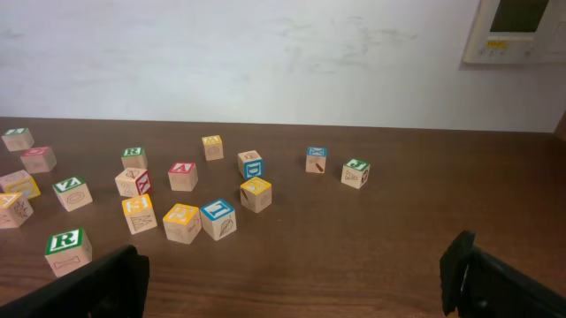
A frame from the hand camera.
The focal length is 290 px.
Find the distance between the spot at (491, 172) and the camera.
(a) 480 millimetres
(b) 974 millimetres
(a)
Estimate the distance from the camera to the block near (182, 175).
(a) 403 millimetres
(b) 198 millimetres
(a)
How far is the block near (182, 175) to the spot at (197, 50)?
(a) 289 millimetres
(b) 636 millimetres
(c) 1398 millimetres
(a)
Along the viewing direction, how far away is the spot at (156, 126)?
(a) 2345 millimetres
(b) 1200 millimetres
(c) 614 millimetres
(c)
